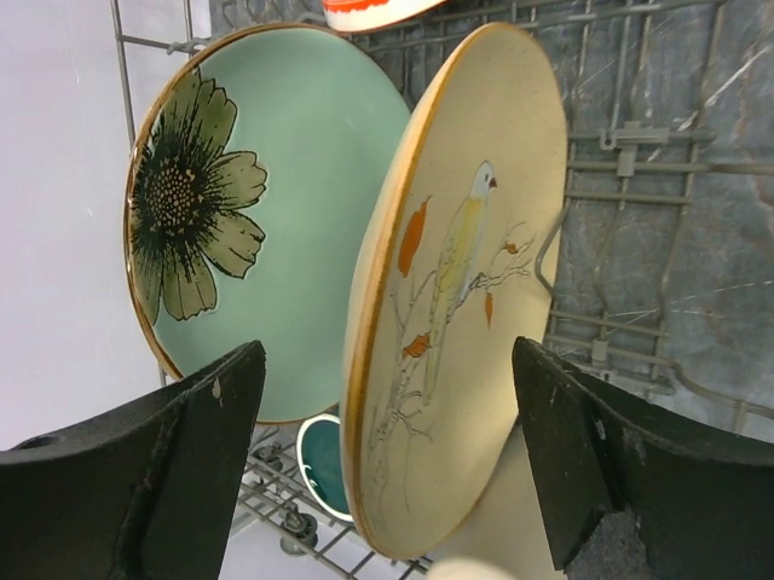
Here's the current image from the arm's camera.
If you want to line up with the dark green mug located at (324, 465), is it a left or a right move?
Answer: Confirmed: left.
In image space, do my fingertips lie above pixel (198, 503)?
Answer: Yes.
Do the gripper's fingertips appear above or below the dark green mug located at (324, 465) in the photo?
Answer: In the photo, the gripper's fingertips are above the dark green mug located at (324, 465).
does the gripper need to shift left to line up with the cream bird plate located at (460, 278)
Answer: no
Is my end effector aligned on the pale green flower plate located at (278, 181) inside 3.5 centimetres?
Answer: no
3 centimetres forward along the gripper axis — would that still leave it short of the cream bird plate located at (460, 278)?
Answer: yes
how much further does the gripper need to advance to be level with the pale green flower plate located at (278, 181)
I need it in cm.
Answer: 11.2 centimetres or so.
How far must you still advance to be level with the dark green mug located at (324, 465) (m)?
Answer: Roughly 0.024 metres.
